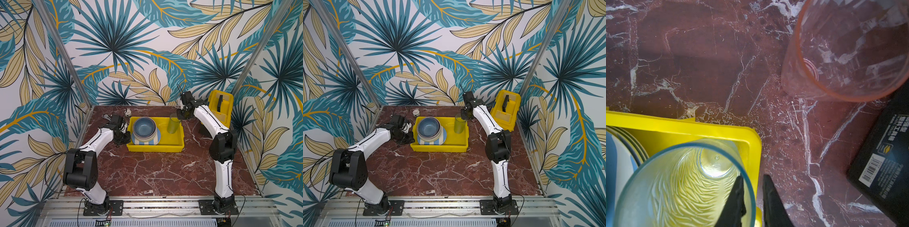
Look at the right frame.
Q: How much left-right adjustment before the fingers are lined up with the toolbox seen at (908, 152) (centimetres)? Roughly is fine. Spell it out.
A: Right by eighteen centimetres
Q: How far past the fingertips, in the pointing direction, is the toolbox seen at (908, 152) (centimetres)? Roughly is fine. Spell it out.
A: Five centimetres
